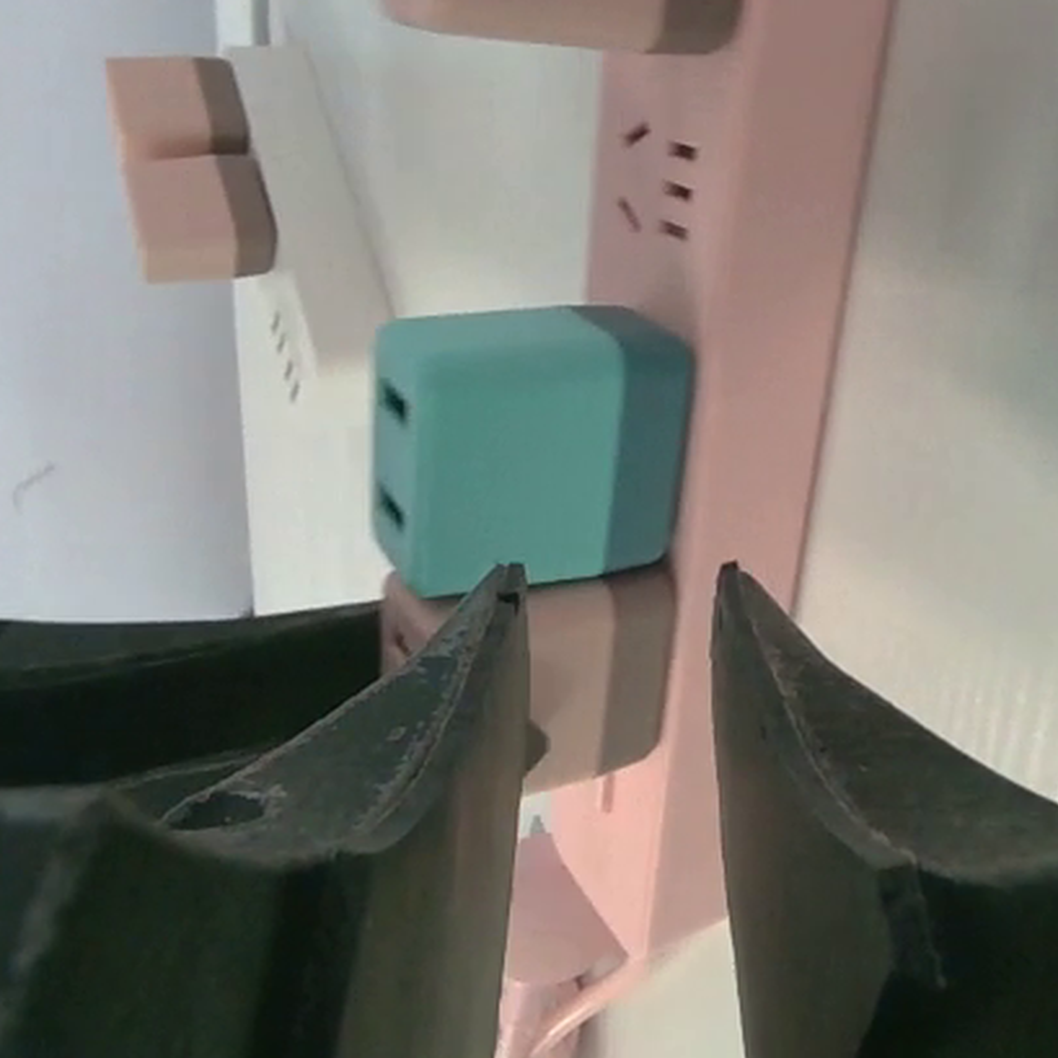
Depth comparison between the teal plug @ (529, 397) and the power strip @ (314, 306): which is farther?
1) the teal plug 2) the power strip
2
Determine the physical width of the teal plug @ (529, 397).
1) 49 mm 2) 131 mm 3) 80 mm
1
